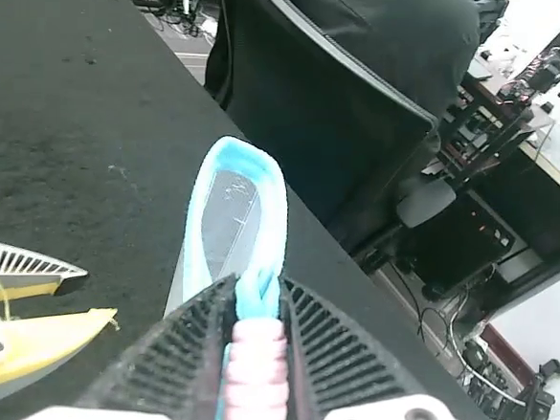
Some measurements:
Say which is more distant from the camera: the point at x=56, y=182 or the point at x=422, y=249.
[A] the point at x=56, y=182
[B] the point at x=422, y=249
[B]
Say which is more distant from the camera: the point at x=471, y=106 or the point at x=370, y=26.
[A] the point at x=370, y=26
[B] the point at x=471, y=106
[B]
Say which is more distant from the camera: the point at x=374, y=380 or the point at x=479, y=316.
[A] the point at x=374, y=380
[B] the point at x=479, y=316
[B]
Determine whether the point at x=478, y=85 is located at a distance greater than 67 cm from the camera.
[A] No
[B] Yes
[B]
